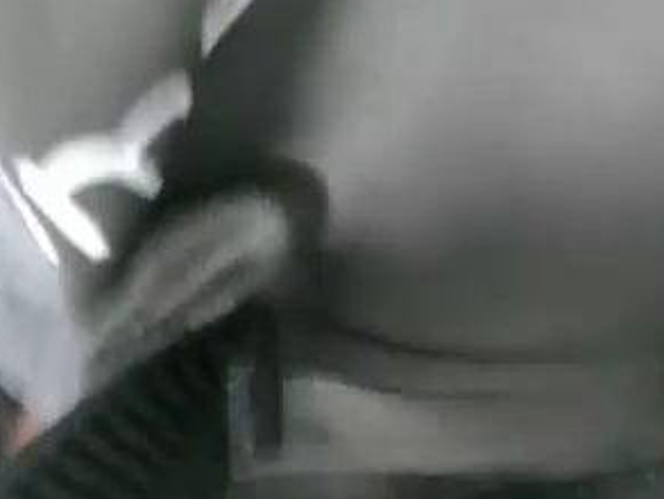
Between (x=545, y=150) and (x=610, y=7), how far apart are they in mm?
18

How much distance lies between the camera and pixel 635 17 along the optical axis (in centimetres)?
10.0

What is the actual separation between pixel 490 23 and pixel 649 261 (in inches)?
1.39

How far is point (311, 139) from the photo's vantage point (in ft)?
0.384

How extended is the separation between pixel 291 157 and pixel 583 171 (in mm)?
33

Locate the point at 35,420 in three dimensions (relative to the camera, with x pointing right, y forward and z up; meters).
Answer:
(-0.055, 0.194, -0.031)

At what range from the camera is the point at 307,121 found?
115mm

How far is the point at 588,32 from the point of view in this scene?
102mm

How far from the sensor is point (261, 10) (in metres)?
0.107

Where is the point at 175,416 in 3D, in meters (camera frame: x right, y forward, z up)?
(-0.016, 0.107, -0.017)

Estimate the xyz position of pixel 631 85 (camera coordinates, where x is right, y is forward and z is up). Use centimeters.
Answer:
(3.1, 10.5, 1.7)

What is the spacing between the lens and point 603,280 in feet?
0.398

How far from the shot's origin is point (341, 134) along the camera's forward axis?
11.6 centimetres

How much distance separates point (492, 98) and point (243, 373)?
0.042m

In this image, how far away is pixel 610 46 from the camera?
10.2 cm

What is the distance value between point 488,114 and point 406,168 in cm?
1.2

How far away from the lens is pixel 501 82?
0.107 m

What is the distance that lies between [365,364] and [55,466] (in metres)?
0.049
